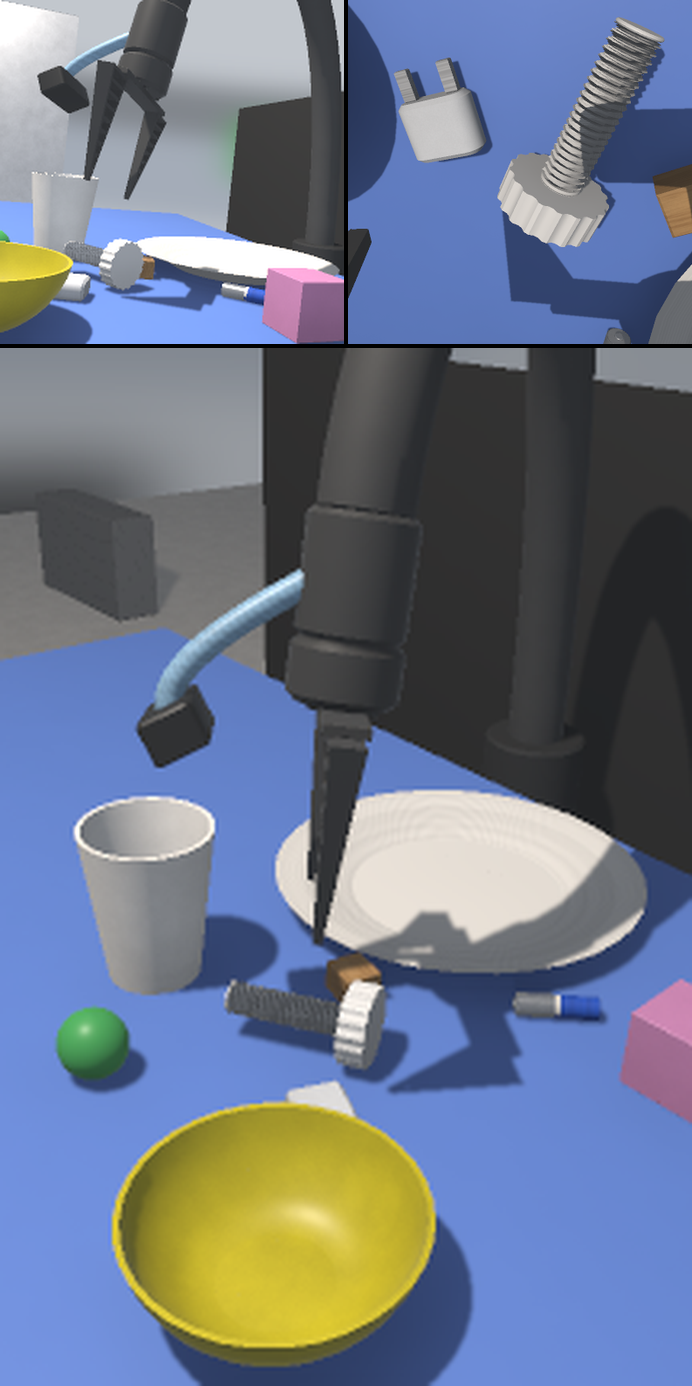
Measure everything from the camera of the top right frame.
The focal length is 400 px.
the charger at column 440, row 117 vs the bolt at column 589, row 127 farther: the charger
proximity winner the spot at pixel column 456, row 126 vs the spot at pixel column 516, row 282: the spot at pixel column 456, row 126
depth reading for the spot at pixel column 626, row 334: 9 inches
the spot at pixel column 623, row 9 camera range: 7 inches
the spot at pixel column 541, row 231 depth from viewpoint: 6 inches
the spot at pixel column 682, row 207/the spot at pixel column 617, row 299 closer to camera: the spot at pixel column 682, row 207
